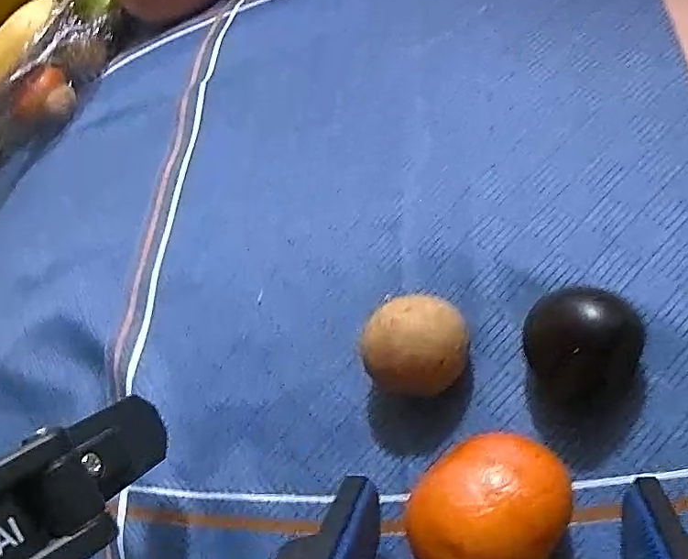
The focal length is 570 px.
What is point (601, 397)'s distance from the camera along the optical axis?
0.120m

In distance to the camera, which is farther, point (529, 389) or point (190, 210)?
point (190, 210)

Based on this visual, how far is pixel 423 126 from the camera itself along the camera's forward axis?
0.584 feet

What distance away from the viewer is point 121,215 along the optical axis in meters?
0.230

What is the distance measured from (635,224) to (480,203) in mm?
44

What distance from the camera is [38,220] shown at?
26.6 cm

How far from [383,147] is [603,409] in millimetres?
108

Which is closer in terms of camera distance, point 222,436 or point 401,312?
point 401,312

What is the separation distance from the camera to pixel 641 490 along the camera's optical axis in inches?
3.72

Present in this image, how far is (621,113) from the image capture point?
0.490 feet

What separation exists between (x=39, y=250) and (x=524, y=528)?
25.5 centimetres

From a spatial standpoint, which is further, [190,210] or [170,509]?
[190,210]

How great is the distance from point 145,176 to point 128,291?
55 millimetres

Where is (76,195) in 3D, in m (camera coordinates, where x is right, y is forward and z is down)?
(-0.135, 0.256, -0.043)

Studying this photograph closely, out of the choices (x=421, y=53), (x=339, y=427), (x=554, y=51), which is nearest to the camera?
(x=339, y=427)

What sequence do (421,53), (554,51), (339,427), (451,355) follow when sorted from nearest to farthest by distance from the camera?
(451,355) → (339,427) → (554,51) → (421,53)

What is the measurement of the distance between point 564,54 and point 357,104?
74 mm

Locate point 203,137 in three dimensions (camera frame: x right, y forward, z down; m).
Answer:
(-0.061, 0.226, -0.059)

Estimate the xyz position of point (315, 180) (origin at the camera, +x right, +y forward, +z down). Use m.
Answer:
(-0.010, 0.188, -0.033)

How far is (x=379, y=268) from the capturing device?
162mm

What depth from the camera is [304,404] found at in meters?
0.155

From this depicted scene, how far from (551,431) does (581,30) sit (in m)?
0.137

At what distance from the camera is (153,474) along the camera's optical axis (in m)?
0.168
